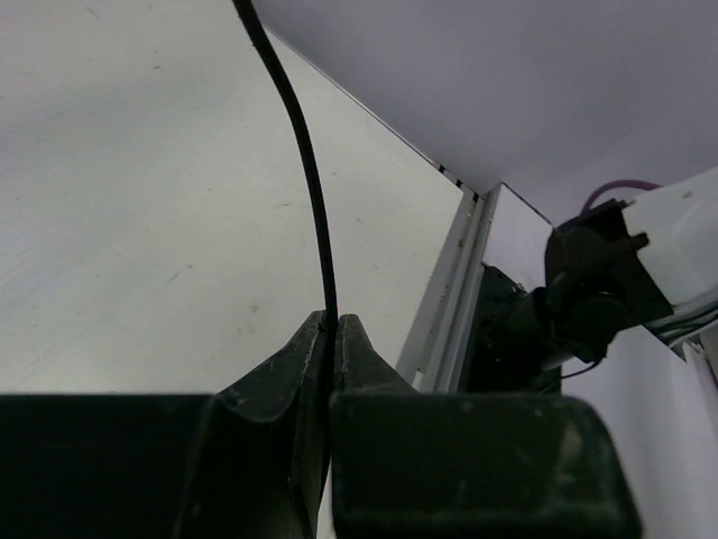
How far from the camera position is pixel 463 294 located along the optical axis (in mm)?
438

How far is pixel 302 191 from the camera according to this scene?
0.38m

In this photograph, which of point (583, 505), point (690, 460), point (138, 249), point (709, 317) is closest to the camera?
point (583, 505)

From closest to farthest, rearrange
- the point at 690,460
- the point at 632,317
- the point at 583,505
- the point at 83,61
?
the point at 583,505 → the point at 632,317 → the point at 83,61 → the point at 690,460

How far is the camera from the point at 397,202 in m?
0.45

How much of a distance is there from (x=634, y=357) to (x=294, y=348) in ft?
1.87

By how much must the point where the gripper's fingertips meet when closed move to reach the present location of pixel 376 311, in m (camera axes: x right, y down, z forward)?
(0.026, 0.013, 0.196)

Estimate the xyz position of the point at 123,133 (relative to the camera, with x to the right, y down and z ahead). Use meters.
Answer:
(-0.161, -0.100, 0.311)

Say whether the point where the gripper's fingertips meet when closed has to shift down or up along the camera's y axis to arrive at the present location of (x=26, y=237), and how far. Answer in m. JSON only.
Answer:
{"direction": "up", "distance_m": 0.036}

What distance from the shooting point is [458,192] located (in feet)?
1.76

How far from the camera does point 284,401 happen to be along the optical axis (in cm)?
7.4

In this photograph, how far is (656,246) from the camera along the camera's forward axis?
268 mm

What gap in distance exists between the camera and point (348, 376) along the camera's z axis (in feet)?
0.29

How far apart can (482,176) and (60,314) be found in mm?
525

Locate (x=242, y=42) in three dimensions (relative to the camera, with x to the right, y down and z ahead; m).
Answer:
(-0.115, -0.248, 0.468)

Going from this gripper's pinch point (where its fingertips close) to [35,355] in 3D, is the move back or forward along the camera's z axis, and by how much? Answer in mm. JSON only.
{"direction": "forward", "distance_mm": 57}

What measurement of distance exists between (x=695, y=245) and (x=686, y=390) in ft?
1.37

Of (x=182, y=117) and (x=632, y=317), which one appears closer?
(x=632, y=317)

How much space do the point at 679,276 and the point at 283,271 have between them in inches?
10.08

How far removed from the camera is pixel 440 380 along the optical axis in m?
0.35

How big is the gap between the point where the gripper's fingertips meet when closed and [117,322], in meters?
0.15

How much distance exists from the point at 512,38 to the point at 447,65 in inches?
3.05

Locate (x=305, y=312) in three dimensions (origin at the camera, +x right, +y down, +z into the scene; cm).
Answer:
(-3.1, 2.7, 30.8)

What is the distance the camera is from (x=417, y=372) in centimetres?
33.4

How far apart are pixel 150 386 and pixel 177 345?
28 millimetres

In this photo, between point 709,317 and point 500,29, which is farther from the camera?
point 709,317

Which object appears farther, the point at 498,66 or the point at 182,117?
the point at 498,66
